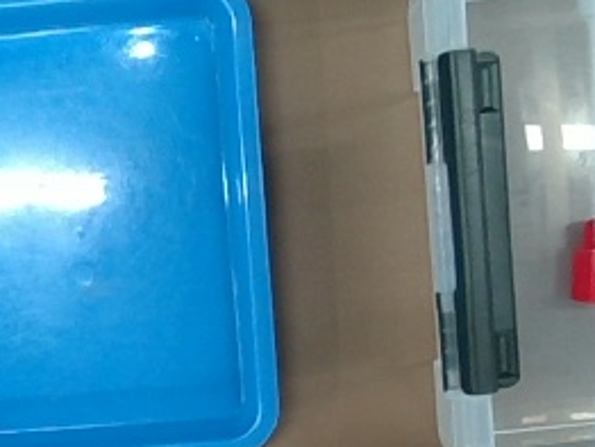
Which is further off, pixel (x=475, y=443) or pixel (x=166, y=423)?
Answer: Pixel (x=166, y=423)
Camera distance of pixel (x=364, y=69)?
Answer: About 649 mm
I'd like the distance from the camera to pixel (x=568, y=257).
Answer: About 656 mm
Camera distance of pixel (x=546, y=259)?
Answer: About 655 mm
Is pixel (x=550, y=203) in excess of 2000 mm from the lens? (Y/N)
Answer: N
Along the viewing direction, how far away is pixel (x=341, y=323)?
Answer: About 643 mm
